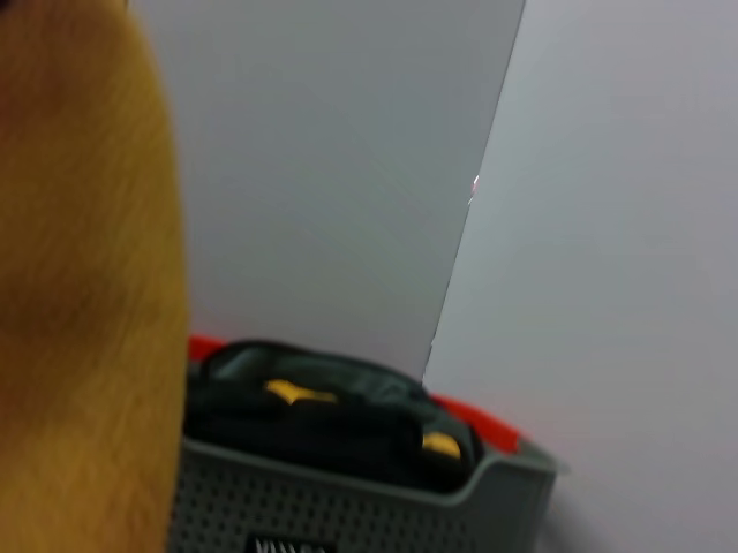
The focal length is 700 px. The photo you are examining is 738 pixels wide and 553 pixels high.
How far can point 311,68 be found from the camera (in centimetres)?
69.0

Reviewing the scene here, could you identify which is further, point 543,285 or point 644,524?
point 543,285

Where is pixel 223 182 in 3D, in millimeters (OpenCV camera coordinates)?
(-147, -93, 666)

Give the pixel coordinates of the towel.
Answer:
(80, 300)

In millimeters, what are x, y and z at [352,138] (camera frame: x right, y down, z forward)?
(-25, -144, 714)

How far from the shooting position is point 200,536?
0.429m

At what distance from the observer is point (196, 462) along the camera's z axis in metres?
0.424

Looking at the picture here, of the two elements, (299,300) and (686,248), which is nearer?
(686,248)

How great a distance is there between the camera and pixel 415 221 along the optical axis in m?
0.751

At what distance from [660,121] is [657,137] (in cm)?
1.4

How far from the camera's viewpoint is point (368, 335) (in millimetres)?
743

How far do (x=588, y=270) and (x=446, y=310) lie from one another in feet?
0.640

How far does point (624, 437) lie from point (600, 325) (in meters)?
0.095

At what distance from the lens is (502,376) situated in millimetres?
681

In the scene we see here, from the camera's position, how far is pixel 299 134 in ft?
2.268

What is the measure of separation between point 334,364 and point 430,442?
16.2 cm

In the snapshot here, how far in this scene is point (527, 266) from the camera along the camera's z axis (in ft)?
2.229

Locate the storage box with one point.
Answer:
[370,502]

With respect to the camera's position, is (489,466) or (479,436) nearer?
(489,466)
